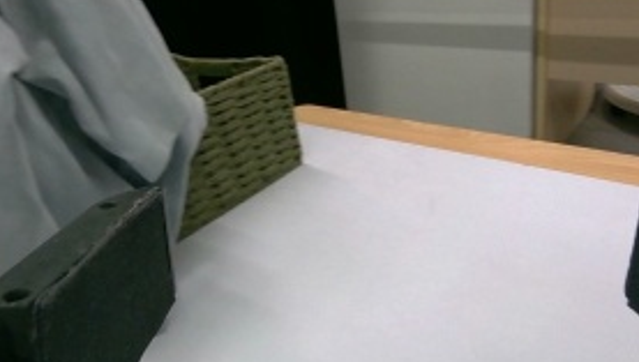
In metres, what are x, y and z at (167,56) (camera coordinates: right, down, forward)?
(-0.101, -0.083, 0.340)

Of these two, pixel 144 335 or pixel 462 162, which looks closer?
pixel 144 335

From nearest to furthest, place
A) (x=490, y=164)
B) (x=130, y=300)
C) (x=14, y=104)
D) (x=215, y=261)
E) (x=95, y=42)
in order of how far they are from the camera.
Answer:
(x=130, y=300)
(x=14, y=104)
(x=95, y=42)
(x=215, y=261)
(x=490, y=164)

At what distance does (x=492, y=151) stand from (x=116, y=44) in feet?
1.28

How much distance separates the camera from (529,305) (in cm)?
31.1

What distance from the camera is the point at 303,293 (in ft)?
1.19

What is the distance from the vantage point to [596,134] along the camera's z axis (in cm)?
170.6

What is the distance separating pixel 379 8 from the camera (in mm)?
1706

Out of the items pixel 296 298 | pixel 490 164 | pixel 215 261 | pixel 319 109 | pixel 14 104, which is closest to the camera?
pixel 14 104

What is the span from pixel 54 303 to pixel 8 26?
286 mm

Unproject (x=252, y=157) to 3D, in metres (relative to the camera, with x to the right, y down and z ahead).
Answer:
(-0.064, -0.023, 0.501)

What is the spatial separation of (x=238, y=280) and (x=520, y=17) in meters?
1.33

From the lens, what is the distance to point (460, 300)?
0.33m

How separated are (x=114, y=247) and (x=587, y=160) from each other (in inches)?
19.66

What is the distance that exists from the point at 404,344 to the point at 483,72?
1.42 meters

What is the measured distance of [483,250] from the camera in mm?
367

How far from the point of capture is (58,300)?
64mm

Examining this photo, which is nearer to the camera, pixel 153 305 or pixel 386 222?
pixel 153 305

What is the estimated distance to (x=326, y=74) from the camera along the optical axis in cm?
168.5

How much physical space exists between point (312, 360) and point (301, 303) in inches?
2.14

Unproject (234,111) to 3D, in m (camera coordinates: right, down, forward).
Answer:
(-0.078, -0.065, 0.473)

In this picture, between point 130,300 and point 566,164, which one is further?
point 566,164

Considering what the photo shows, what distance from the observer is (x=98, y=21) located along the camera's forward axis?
30.2 cm
